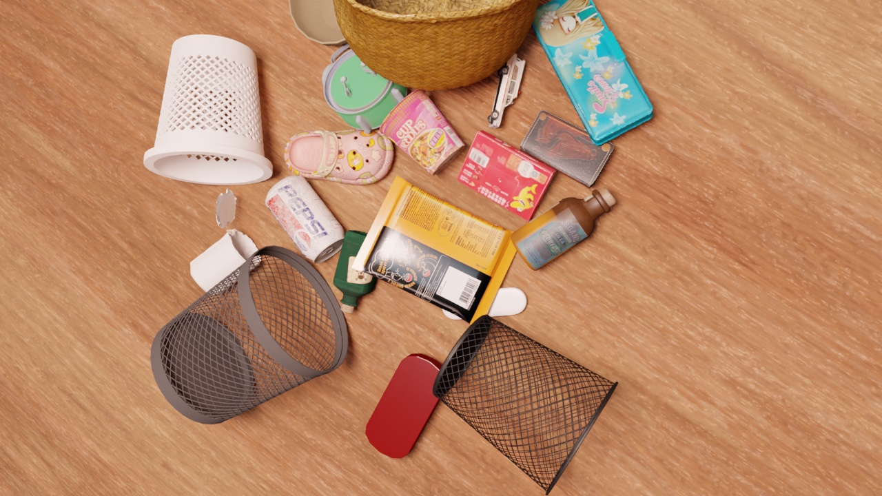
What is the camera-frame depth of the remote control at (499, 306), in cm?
99.9
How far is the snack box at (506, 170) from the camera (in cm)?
96.6
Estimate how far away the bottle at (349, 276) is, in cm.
103.0
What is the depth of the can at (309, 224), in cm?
104.4
